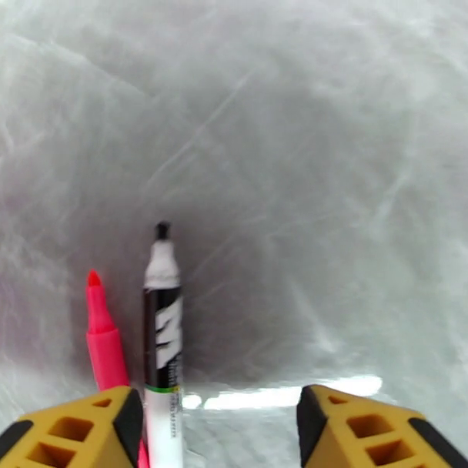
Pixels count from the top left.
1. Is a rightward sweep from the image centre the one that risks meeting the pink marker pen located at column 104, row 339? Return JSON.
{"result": "no"}
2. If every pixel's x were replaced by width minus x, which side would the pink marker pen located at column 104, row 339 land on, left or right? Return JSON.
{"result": "right"}
